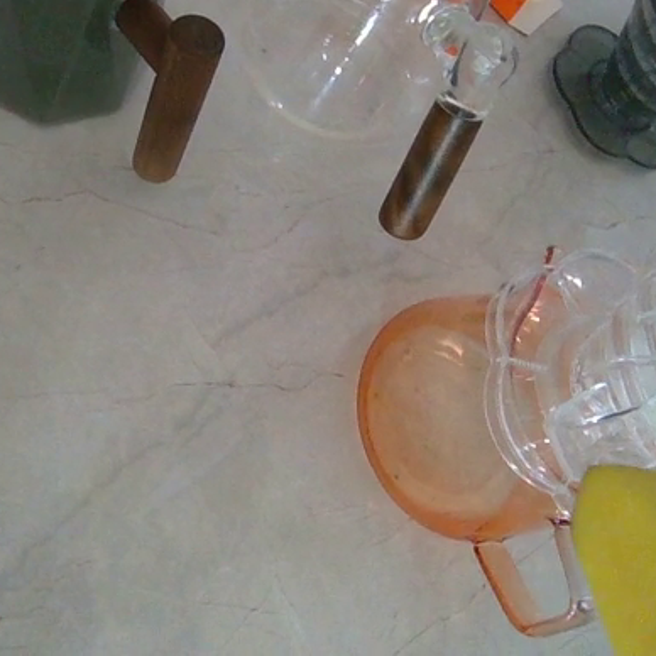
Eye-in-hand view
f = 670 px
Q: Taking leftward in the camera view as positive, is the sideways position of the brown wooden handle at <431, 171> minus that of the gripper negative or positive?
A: Negative.
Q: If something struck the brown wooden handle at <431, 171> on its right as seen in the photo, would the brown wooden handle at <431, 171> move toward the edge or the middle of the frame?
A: The middle.
